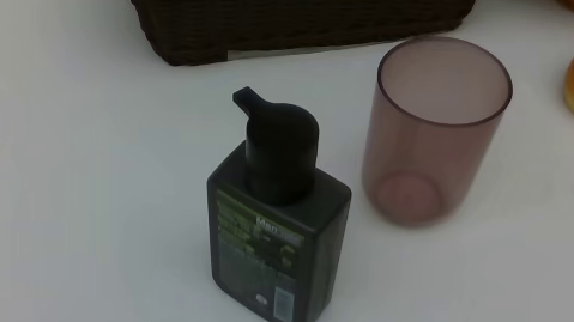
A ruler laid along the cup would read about 11.1 centimetres.
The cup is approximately 6.5 centimetres in width.
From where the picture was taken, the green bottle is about 33.2 centimetres away.
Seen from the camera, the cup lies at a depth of 36.2 centimetres.
